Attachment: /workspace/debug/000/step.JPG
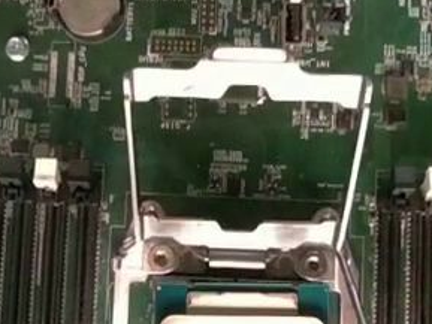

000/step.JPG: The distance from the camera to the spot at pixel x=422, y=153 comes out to 7.5 inches.
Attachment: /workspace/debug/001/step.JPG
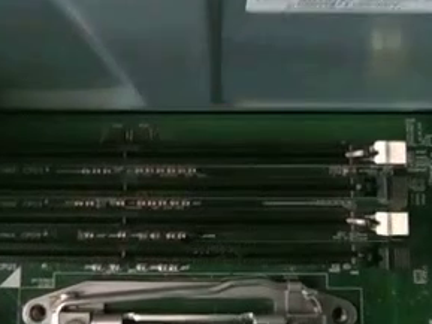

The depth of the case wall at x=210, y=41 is 4.2 inches.
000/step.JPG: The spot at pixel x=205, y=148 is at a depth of 7.5 inches.
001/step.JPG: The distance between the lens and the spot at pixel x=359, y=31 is 4.0 inches.
